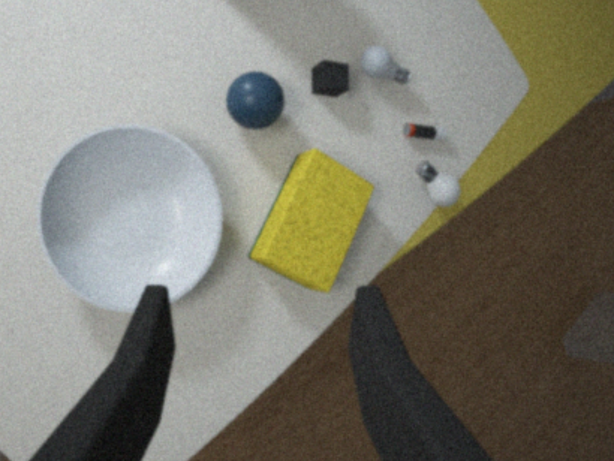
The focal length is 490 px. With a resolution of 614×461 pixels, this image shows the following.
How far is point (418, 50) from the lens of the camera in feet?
1.618

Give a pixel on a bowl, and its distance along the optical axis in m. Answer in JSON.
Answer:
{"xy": [128, 216], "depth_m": 0.362}

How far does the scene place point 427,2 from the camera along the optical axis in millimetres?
503

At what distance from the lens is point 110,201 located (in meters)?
0.356

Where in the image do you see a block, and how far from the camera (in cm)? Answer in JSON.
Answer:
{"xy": [330, 78], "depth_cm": 41.6}

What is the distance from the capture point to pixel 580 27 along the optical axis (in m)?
0.647

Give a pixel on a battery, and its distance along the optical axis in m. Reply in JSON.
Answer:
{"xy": [424, 132], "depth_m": 0.474}

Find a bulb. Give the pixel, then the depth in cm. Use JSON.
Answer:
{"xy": [439, 184], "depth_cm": 46.5}

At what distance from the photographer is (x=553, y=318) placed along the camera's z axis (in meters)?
1.810

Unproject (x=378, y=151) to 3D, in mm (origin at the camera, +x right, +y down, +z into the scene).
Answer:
(69, -75, 465)

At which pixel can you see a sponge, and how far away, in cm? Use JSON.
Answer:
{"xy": [312, 220], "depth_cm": 39.3}

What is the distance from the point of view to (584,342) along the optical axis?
1731 mm

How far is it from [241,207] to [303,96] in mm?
117

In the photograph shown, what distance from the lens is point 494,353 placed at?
1657 millimetres

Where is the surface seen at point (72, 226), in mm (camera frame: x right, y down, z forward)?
(-176, 0, 340)

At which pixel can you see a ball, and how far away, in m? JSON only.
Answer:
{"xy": [255, 101], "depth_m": 0.363}

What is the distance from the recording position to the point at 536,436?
1.781 m
